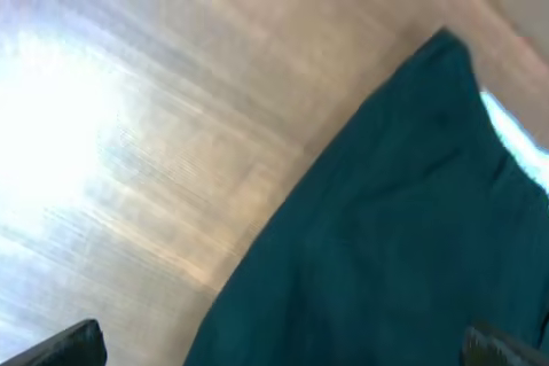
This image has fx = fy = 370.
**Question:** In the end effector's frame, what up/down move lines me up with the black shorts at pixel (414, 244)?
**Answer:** 10.7 cm down

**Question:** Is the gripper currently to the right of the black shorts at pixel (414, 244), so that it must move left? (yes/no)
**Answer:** No

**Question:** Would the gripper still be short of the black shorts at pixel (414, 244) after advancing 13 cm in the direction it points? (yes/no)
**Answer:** Yes

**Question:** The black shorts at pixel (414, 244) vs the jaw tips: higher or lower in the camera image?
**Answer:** Higher

